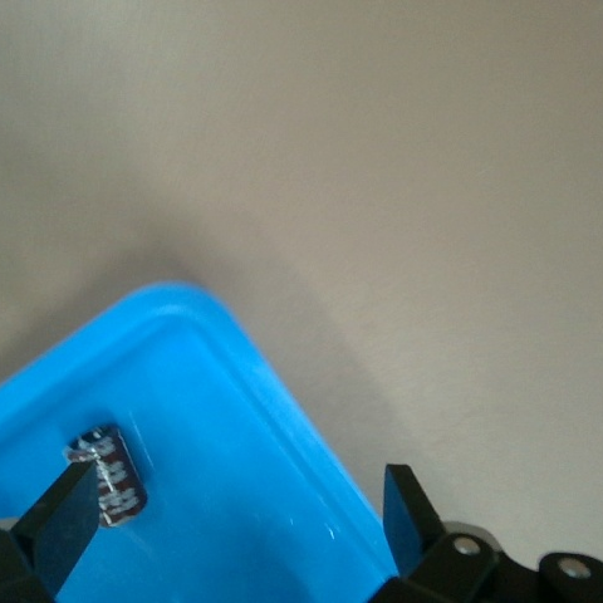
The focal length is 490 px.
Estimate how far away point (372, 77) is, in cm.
25.9
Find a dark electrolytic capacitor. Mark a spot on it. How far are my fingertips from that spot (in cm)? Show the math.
Where the fingertips would meet: pixel (241, 490), depth ≈ 16.4 cm
Dark electrolytic capacitor: pixel (123, 496), depth ≈ 25.2 cm
Ahead = object depth - fingertip depth = 25.2 - 16.4 = 8.8 cm
Right of the fingertips ≈ -6.7 cm
Down from the fingertips ≈ 3.7 cm
Distance = √(ahead² + right² + down²) = √(8.8² + (-6.7)² + 3.7²) = 11.7 cm
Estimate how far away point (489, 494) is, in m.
0.310
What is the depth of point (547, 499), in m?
0.315
